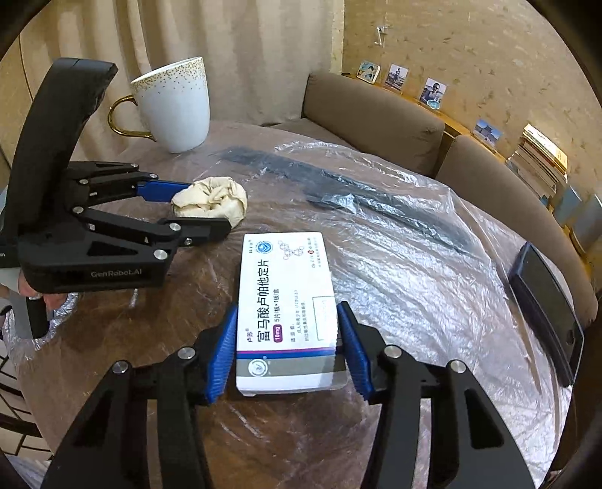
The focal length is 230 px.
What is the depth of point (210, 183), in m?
0.17
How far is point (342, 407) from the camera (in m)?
0.10
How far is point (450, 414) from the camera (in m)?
0.04
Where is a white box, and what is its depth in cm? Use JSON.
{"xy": [287, 337], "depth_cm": 9.5}
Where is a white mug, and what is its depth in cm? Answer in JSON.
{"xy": [170, 96], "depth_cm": 18.0}
